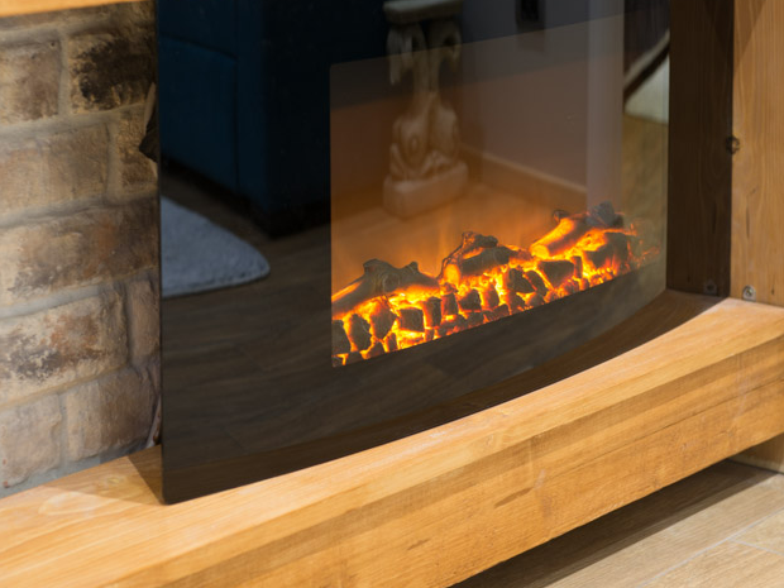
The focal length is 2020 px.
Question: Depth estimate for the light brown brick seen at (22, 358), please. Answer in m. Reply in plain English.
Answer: The light brown brick seen at (22, 358) sits about 2.15 m away.

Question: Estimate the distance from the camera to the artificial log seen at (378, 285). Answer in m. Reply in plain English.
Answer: Around 2.28 m.

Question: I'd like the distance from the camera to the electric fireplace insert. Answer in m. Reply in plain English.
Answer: 2.28 m or so.

